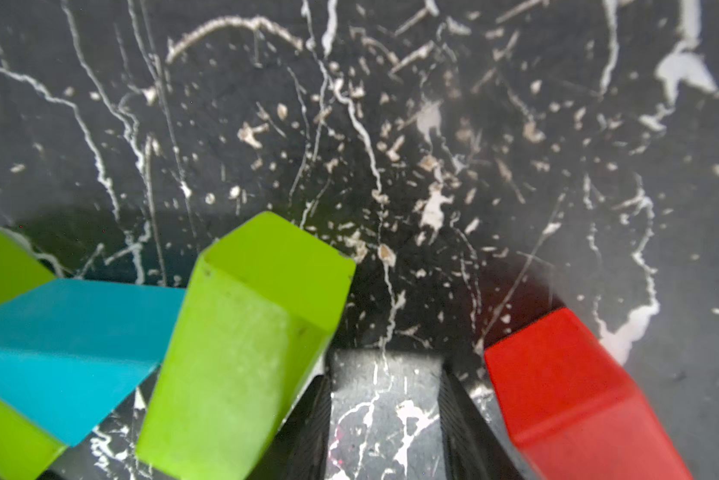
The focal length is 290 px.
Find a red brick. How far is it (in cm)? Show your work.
Position in the image: (574, 389)
Edge pixels: (521, 454), (637, 385)
Apparent size = √((637 - 521)² + (454 - 385)²) = 135 px
Actual size ≈ 2.8 cm
Distance from the camera = focal length × actual size / apparent size = 290 × 2.8 / 135 = 6.0 cm
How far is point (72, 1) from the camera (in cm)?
7.0
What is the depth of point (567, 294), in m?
0.084
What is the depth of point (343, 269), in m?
0.078
